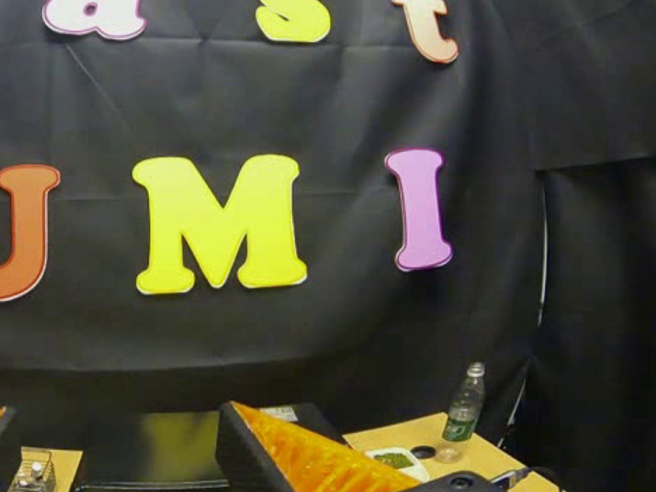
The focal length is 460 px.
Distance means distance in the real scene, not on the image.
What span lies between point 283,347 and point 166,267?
274 millimetres

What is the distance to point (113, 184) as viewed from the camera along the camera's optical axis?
0.699 meters

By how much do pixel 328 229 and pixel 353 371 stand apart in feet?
1.069

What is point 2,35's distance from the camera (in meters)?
0.584

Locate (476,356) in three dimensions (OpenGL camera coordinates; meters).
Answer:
(0.375, -0.281, -0.995)

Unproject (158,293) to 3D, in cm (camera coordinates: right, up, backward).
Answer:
(-28.6, -9.4, -72.2)

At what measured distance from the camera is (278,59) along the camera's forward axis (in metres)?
0.826

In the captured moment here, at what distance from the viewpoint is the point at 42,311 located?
0.639 m

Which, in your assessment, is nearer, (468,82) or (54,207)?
(54,207)

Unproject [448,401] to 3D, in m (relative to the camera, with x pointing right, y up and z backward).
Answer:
(0.335, -0.415, -1.030)

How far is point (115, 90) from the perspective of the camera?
0.693 metres

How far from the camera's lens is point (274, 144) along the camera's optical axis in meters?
0.830

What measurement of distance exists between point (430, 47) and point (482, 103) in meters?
0.190

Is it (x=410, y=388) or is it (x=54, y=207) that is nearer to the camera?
(x=54, y=207)

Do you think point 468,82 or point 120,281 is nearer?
point 120,281

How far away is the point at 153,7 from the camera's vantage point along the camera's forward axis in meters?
0.715

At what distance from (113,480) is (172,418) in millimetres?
163

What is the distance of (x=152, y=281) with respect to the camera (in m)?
0.718

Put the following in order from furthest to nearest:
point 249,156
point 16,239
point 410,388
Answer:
1. point 410,388
2. point 249,156
3. point 16,239

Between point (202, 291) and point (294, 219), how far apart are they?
0.225 m

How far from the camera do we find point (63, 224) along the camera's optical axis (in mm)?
657

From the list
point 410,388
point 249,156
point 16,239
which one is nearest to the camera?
point 16,239

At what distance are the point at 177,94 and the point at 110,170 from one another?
0.677ft
